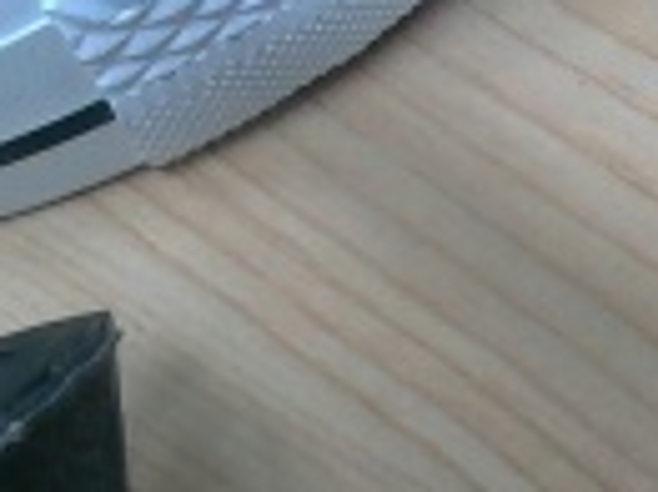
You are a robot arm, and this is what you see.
what depth is the point at (379, 238) at 11.8 centimeters
What's the distance from my viewpoint to the point at (313, 303)? 11.5 centimeters
What is the distance between the point at (544, 188) and the point at (359, 77), measured point to point? 2.6 centimeters
Tell me the distance between the camera and the point at (133, 67). 10.8 centimeters
Estimate depth: the point at (188, 459). 10.7 centimeters
Tell me if the point at (339, 17) is nearer to the camera than 7 centimeters. Yes or no? No
I need the actual distance from the point at (379, 238) to the point at (188, 459), not the on-screen one. 3.1 centimeters
Please tell me the depth of the point at (359, 77) as seen from the camera. 12.9 centimeters
